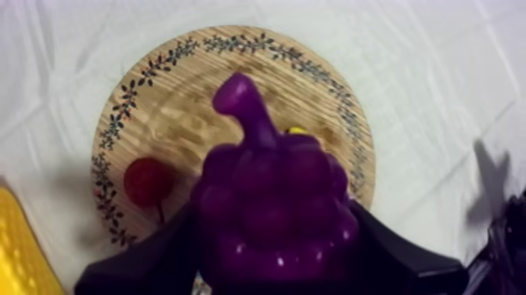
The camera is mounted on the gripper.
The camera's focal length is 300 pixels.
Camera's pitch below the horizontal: 77 deg
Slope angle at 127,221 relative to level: 4 deg
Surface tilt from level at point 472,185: 0 deg
